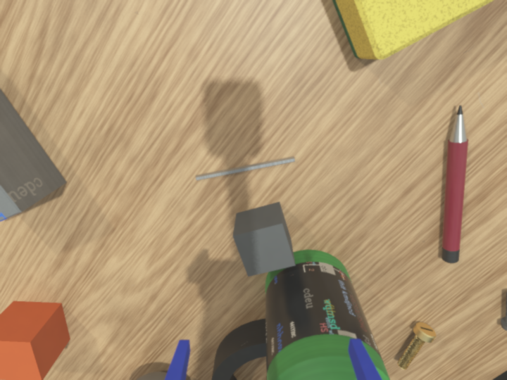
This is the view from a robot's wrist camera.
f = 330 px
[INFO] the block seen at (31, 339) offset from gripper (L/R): 16 centimetres left
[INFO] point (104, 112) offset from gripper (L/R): 10 centimetres left
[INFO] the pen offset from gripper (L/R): 12 centimetres right
